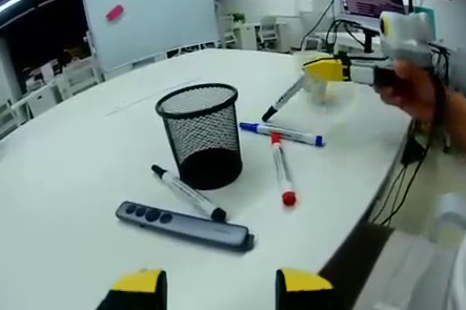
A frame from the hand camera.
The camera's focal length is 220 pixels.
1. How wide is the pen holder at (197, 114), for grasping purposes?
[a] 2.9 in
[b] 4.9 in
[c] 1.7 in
[a]
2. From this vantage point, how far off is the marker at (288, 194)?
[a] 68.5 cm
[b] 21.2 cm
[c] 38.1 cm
[b]
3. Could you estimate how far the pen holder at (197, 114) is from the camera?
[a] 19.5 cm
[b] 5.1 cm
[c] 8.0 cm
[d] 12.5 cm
[a]
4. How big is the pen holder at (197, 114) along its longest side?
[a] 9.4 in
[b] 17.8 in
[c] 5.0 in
[c]
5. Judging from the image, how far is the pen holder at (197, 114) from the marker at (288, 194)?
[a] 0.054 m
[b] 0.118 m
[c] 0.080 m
[b]
